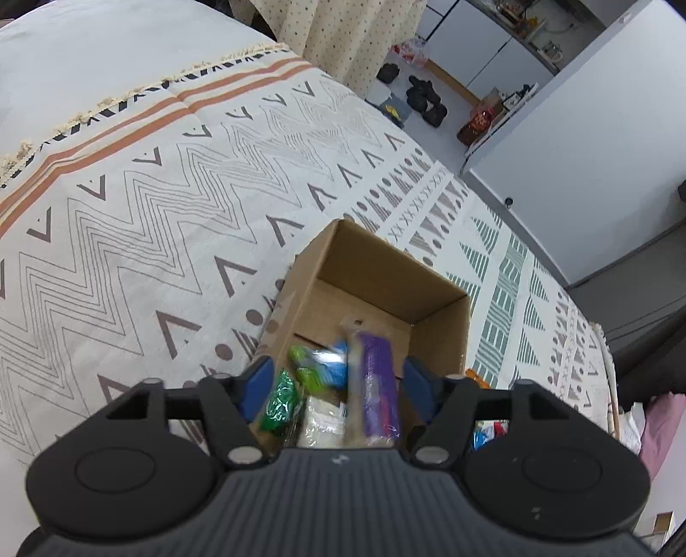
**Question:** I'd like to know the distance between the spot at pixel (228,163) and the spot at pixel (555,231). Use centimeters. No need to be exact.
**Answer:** 160 cm.

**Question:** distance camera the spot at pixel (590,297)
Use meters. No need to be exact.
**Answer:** 1.29 m.

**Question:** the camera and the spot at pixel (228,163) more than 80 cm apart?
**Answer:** No.

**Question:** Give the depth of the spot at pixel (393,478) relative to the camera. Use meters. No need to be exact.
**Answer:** 0.05 m.

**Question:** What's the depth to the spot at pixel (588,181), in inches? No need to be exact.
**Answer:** 43 in.

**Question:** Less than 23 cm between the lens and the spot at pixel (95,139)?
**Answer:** No.

